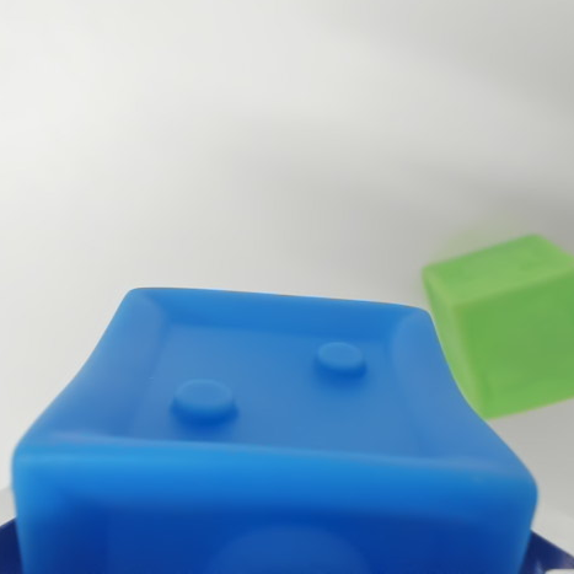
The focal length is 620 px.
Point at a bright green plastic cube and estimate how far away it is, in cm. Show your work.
Pixel: (513, 306)
Opposite edges: (498, 245), (542, 405)
Size in pixels = √((542 - 498)² + (405 - 245)²) = 166 px
Actual size ≈ 7.1 cm
Distance = focal length × actual size / size in pixels = 620 × 7.1 / 166 = 26.5 cm
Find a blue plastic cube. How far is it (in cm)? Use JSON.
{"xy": [186, 475], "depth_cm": 7.2}
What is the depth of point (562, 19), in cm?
25.9
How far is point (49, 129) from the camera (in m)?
0.273
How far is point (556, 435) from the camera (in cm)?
31.4
